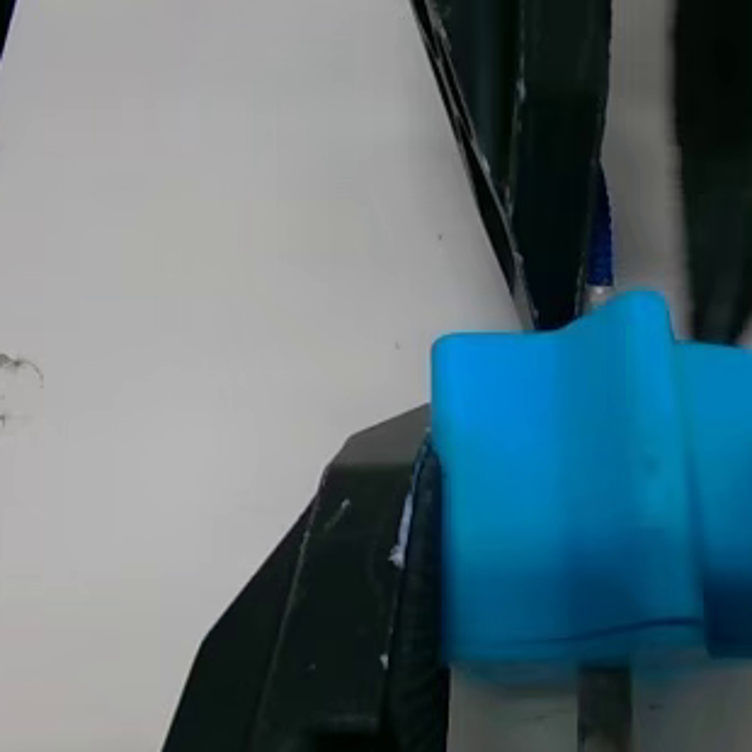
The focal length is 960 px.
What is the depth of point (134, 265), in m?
0.118
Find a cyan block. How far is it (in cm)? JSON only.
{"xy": [607, 500], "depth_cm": 7.5}
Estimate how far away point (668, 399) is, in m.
0.078
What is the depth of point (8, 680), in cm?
9.9
